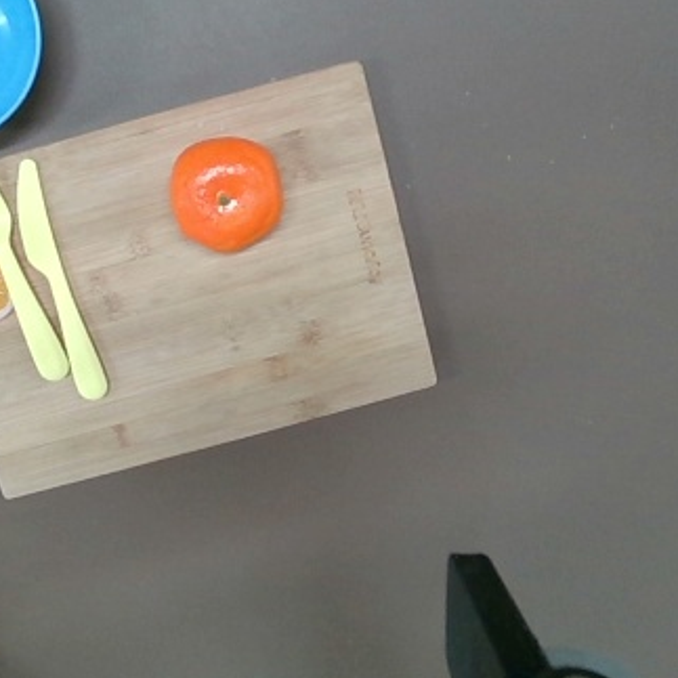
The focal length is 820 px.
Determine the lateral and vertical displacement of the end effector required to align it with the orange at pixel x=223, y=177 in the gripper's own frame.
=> 1.3 centimeters left; 8.6 centimeters up
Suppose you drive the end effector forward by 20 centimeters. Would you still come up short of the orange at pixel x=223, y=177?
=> yes
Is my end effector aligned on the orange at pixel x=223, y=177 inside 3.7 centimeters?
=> no
